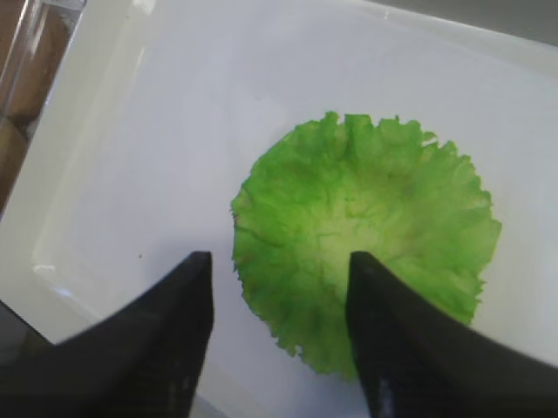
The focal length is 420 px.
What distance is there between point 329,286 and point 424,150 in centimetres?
7.2

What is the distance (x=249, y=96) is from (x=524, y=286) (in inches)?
6.41

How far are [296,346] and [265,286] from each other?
3.0cm

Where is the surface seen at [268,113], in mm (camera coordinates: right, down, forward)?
(-7, -45, 233)

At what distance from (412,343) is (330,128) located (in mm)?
135

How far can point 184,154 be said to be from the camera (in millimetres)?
251

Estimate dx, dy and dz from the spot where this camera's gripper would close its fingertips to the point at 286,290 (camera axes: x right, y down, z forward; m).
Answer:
(0.003, 0.019, 0.074)

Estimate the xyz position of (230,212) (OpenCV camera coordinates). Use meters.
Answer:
(-0.028, 0.009, 0.236)

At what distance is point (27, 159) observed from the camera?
0.268 m

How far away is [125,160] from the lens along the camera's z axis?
0.268 meters

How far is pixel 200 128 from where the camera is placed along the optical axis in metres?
0.248

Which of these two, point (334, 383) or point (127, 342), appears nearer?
point (127, 342)

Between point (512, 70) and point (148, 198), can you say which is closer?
point (512, 70)

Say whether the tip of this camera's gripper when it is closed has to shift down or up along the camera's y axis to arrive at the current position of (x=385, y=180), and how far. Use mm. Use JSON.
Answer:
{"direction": "up", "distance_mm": 32}

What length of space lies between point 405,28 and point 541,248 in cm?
11.8

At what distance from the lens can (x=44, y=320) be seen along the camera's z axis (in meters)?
0.258

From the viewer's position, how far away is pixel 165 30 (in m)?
0.266

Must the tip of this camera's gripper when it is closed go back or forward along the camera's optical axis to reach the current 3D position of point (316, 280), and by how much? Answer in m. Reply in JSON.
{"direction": "forward", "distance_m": 0.070}

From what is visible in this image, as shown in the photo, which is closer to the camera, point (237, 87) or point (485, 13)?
point (485, 13)

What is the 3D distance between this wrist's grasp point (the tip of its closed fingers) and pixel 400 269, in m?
0.078

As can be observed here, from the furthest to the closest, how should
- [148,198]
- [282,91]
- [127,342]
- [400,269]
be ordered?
1. [148,198]
2. [282,91]
3. [400,269]
4. [127,342]

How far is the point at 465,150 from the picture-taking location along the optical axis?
0.193 metres

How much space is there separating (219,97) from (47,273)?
0.538ft

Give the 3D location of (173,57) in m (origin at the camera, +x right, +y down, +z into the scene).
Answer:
(-0.066, -0.085, 0.262)

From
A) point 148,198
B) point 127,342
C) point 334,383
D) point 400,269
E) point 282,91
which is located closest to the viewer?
point 127,342

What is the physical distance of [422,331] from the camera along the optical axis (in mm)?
76

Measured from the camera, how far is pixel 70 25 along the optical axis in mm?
285
